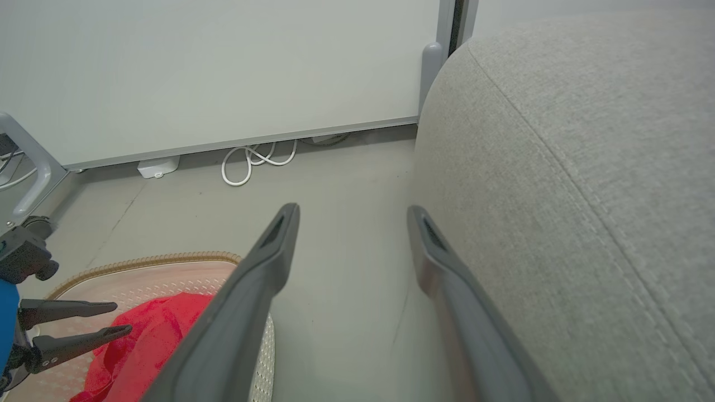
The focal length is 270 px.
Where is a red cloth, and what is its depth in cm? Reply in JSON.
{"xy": [145, 335], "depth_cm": 32.9}
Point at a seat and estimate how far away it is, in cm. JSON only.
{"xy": [558, 167], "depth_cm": 14.9}
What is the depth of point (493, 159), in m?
0.19
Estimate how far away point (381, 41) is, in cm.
53.2
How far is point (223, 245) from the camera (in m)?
0.56
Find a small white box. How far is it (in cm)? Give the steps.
Pixel: (157, 167)
Endpoints: (139, 171), (178, 165)
Size in pixels = sqrt((178 - 139)^2 + (171 - 165)^2) = 39 px
Physical size: about 9.9 cm
Depth = focal length * physical size / size in pixels = 270 * 9.9 / 39 = 68.5 cm
